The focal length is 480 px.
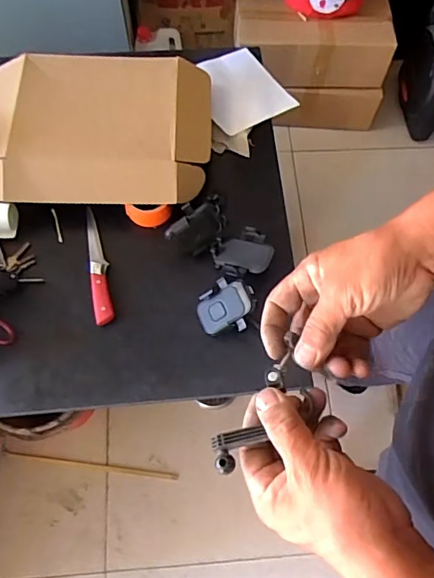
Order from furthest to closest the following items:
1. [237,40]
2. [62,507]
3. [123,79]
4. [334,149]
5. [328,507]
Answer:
[334,149] → [237,40] → [62,507] → [123,79] → [328,507]

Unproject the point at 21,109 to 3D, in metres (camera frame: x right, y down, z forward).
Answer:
(-0.360, -0.331, 0.900)

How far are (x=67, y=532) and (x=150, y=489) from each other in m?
0.22

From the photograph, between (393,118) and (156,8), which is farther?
(393,118)

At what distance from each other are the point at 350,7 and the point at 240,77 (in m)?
0.56

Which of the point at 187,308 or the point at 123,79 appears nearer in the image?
the point at 187,308

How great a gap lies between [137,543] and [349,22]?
1.50m

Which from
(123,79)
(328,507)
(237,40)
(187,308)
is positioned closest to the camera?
(328,507)

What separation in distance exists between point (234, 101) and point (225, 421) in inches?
30.66

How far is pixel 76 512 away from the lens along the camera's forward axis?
117.8 cm

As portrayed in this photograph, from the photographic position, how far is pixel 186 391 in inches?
32.07

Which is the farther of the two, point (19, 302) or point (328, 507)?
point (19, 302)

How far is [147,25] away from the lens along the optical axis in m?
1.45

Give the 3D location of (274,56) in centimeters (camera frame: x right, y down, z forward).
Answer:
(16.4, -66.2, 137.9)

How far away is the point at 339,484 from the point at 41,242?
2.455 ft

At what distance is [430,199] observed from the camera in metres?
0.36

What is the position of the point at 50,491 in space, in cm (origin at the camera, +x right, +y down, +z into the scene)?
(-41.3, 50.3, 118.9)

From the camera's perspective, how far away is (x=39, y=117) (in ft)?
2.98

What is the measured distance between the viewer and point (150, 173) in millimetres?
888

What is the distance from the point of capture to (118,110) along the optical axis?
3.052 feet

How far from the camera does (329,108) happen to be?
1.53m

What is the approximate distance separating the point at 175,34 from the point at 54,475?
129.5 cm

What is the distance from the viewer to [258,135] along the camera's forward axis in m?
1.00
